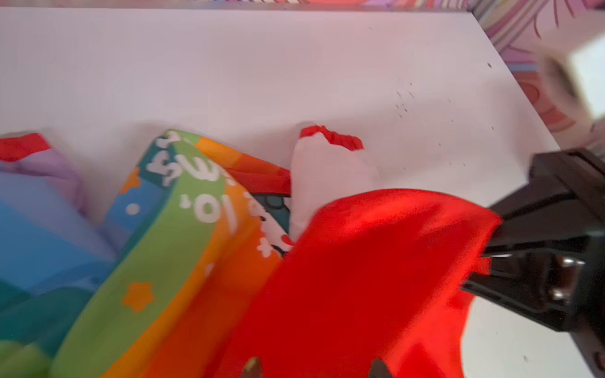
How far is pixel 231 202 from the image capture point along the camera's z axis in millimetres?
226

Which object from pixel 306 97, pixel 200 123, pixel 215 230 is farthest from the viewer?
pixel 306 97

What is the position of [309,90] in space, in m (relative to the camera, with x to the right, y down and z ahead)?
(0.010, -0.120, 0.406)

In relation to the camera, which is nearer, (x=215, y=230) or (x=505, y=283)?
(x=505, y=283)

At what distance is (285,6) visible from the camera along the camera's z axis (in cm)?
48.5

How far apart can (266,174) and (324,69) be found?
18.8cm

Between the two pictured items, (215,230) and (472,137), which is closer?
(215,230)

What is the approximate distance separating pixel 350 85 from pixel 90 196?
0.331m

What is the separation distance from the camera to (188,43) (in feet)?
1.238

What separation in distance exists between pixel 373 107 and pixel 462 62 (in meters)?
0.245

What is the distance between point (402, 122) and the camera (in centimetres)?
43.6

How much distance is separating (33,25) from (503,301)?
0.471m

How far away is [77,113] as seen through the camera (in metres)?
0.302

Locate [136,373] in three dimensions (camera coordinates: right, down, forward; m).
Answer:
(-0.091, 0.095, 0.167)

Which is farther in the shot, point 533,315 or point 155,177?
point 155,177

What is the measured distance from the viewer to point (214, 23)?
1.324 ft

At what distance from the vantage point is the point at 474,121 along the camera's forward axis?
1.599 feet

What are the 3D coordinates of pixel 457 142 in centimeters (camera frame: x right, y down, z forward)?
(23.2, -6.4, 45.4)

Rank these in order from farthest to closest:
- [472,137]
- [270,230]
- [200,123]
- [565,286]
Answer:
[472,137] > [200,123] > [270,230] > [565,286]

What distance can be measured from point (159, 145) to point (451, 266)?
8.68 inches

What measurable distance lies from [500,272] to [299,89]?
308 mm

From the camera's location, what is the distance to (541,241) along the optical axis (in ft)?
0.476

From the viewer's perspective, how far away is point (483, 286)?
16.6cm
